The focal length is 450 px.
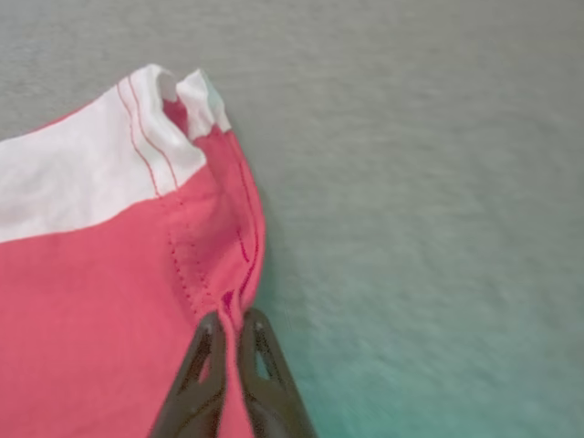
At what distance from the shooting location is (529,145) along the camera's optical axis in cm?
13.2

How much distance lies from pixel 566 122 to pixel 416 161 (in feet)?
0.143

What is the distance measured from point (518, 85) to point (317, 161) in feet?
0.210

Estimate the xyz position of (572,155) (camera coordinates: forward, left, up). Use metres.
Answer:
(0.130, -0.072, 0.016)

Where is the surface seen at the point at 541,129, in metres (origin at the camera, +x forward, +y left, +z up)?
(0.135, -0.066, 0.023)

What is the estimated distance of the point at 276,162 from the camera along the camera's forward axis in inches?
4.95

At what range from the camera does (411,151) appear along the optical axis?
130mm

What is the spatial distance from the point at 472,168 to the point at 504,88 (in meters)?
0.032

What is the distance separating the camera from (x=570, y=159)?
0.130 meters

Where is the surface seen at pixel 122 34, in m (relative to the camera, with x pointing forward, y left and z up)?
(0.168, 0.062, 0.068)

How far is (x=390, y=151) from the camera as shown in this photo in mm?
130

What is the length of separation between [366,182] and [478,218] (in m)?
0.028

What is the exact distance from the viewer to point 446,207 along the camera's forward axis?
12.0 cm

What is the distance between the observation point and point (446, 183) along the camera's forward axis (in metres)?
0.124

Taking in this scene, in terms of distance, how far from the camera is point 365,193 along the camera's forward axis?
0.399 feet

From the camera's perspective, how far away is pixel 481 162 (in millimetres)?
128
